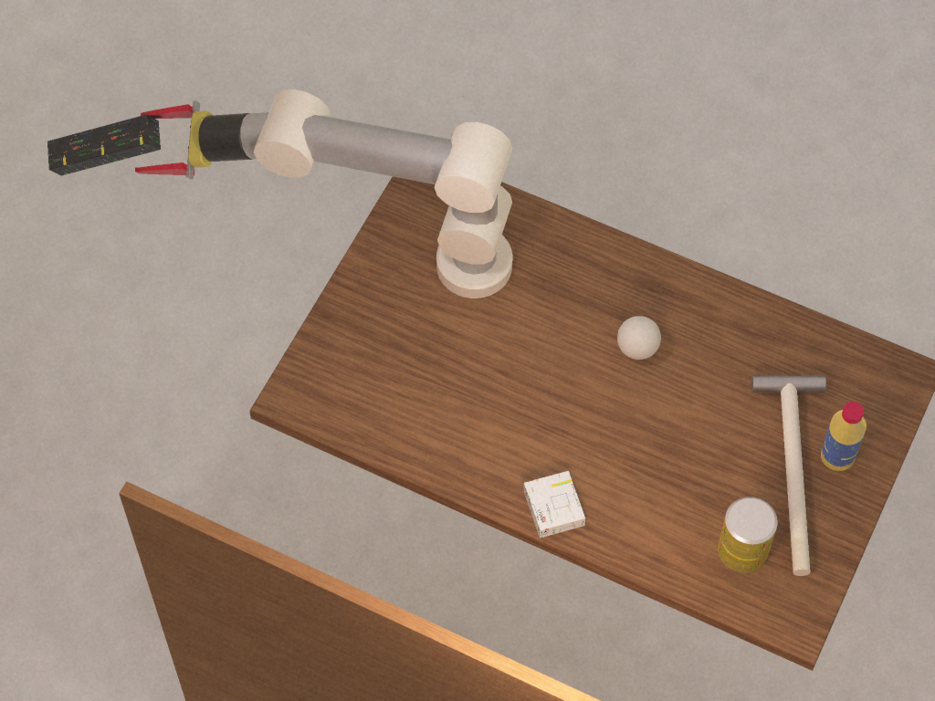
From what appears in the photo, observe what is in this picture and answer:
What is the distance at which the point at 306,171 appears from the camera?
3.22 m

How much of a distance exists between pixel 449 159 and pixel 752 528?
2.247ft

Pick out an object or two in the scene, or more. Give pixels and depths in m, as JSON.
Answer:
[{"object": "hammer", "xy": [793, 455], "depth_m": 3.190}, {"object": "box", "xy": [104, 145], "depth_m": 3.340}]

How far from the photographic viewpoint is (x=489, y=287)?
332.2 cm

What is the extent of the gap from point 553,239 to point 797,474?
551mm

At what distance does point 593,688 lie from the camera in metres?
3.88

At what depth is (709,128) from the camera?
4477 mm

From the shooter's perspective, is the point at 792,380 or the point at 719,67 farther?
the point at 719,67

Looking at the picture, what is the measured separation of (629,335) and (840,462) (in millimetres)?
367

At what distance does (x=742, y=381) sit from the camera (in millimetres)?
3279

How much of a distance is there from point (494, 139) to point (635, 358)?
0.41 m

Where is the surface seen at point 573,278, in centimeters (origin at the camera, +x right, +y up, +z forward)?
(16.7, 11.2, 336.6)

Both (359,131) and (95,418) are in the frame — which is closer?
(359,131)

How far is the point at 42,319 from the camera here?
4246 mm

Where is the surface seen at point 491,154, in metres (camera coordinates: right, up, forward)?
(0.035, 0.283, 3.099)

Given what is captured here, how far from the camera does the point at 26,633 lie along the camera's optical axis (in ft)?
12.88

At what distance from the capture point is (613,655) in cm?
390.9

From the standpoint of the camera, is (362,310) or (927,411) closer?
(362,310)
